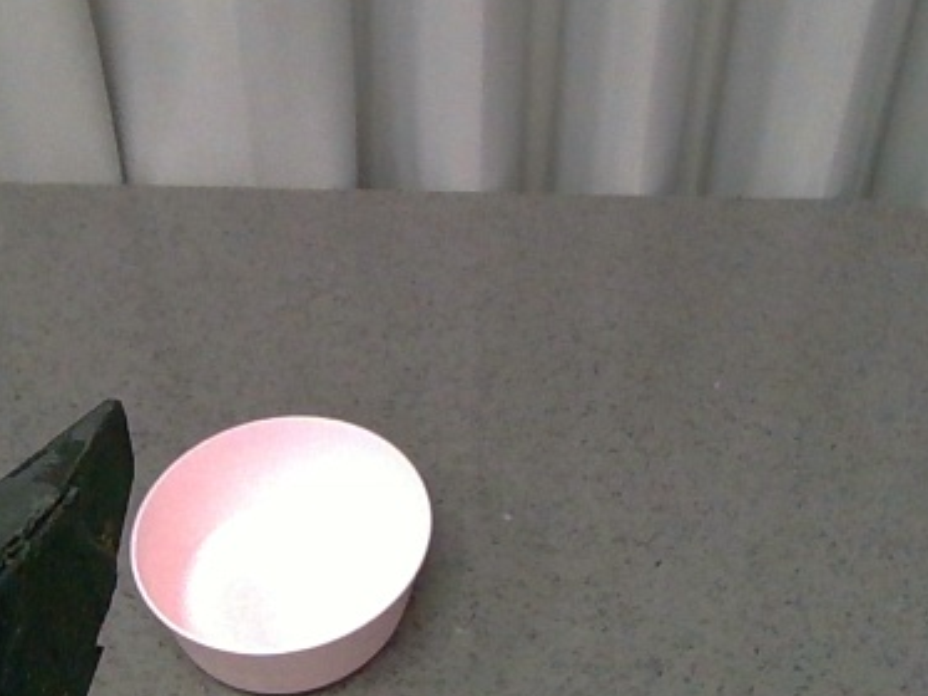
(1) In the image from the wrist camera, what shift lines the gripper up on the small pale pink bowl at (282, 538), in cm? Roughly is fine.
Solution: Left 8 cm; down 29 cm
(2) Tell me how much farther the gripper must advance to line up with the small pale pink bowl at (282, 538). In cm, please. Roughly is fine.
Solution: 24 cm
